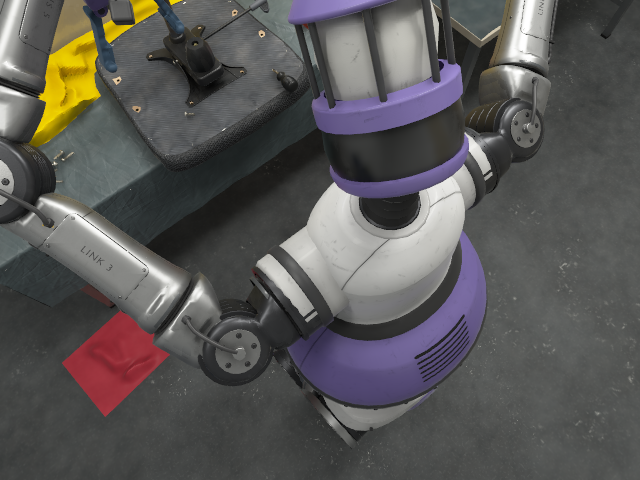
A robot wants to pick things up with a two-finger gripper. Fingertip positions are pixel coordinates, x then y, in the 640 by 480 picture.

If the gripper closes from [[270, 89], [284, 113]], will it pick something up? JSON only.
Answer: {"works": false, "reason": "misses"}

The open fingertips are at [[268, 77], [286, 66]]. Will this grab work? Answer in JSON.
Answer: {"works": false, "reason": "misses"}

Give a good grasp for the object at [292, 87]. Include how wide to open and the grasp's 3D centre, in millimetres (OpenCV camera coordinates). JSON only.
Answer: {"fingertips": [[276, 87], [300, 83]], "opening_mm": 60, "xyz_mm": [-77, -382, 1135]}

